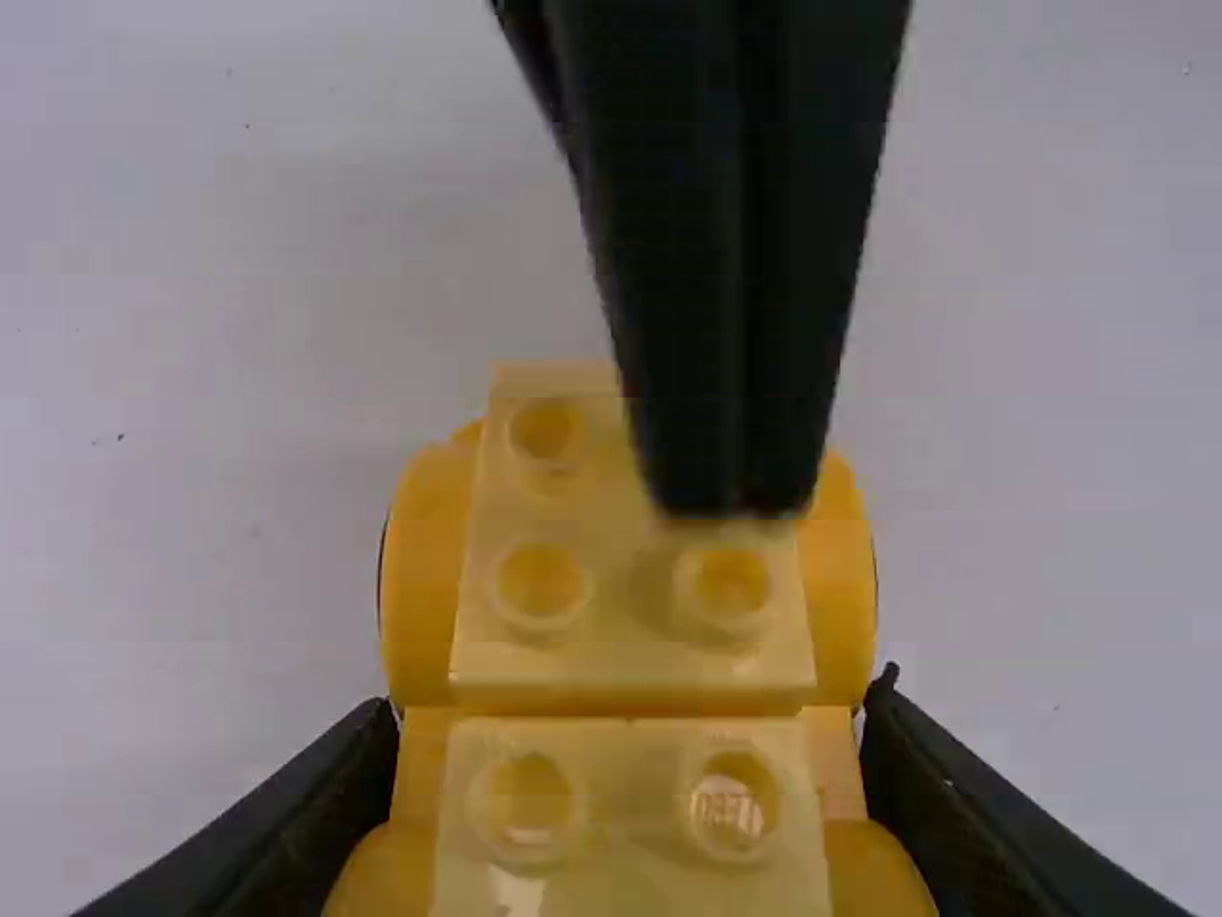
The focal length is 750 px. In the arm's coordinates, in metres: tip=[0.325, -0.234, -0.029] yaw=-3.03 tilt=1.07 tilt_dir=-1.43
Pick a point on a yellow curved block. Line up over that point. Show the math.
Yellow curved block: at (875, 879)
Where the gripper would land: (631, 736)
Gap right in the picture ≈ 0.022 m
Gap up in the picture ≈ -0.019 m
Picture right, in the arm's axes = (cos(yaw), sin(yaw)) = (cos(-3.03), sin(-3.03)) = (-0.994, -0.111)
Picture up, in the arm's axes = (-sin(yaw), cos(yaw)) = (0.111, -0.994)
Move = gap right · picture right + gap up · picture up = 0.022 · (-0.994, -0.111) + (-0.019) · (0.111, -0.994) = (-0.024, 0.016) m
New position = tip + move = (0.325, -0.234) + (-0.024, 0.016) = (0.301, -0.218) m
Distance to move = √((-0.024)² + 0.016²) = 0.029 m
Lined up before the move (within 0.02 m)? 0.029 ≥ 0.02, so no
